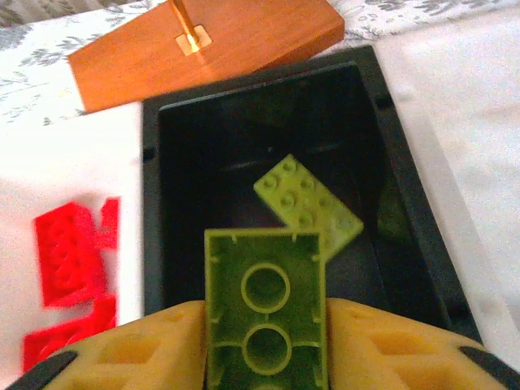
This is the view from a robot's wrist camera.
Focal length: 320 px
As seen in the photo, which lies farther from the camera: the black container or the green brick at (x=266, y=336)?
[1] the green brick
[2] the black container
[2]
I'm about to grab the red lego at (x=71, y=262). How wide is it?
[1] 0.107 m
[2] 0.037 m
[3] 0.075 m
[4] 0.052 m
[2]
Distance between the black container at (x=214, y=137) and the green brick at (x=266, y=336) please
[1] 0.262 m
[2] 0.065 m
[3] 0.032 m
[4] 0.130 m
[4]
